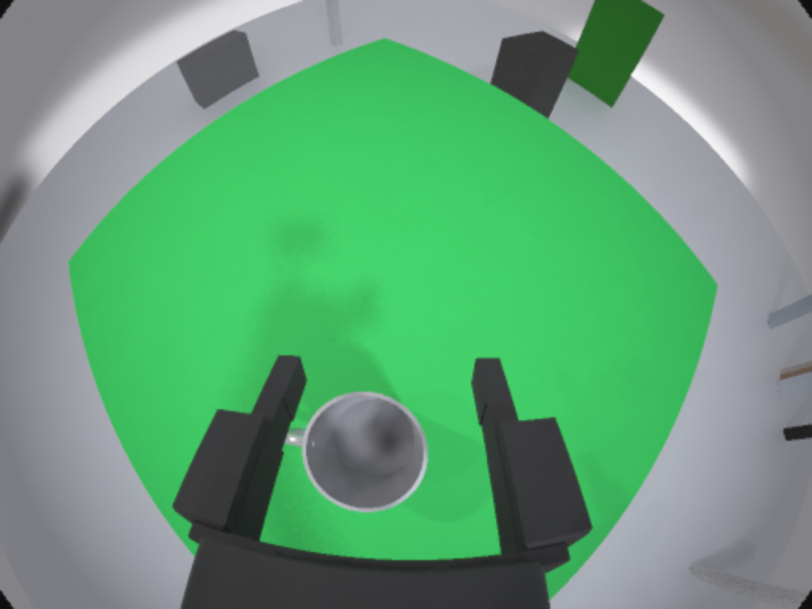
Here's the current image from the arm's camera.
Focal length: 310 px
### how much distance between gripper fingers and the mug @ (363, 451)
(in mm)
219 mm

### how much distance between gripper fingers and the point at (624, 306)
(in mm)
406 mm

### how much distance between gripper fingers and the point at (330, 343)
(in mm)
229 mm

